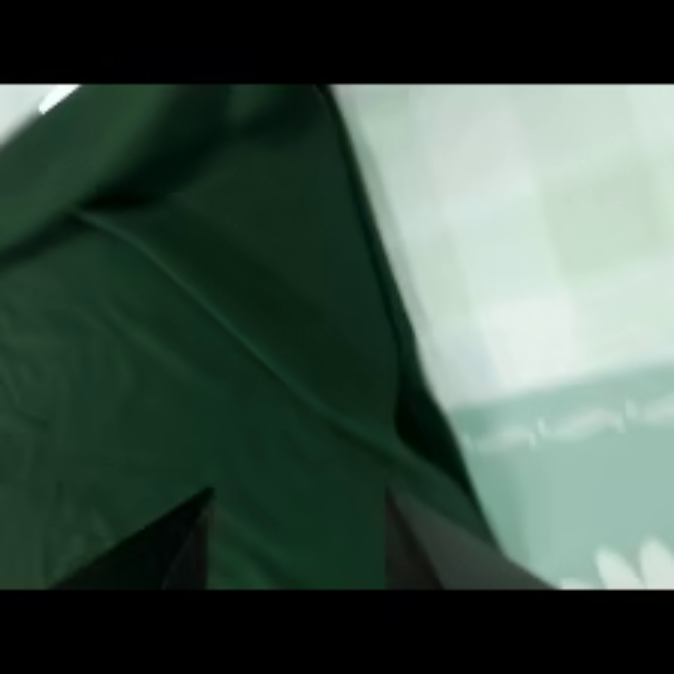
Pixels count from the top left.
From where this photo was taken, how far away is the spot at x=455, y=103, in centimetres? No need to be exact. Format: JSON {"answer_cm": 29}
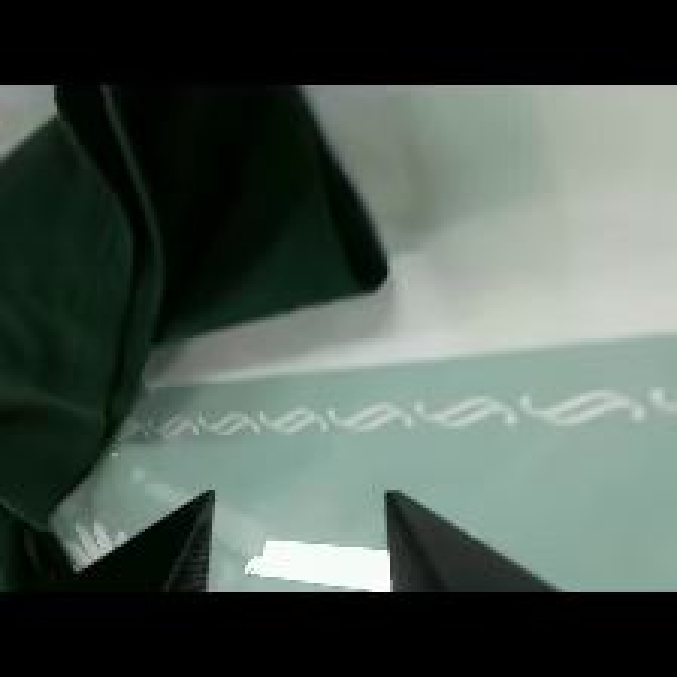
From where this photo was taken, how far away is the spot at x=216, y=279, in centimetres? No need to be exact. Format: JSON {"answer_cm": 26}
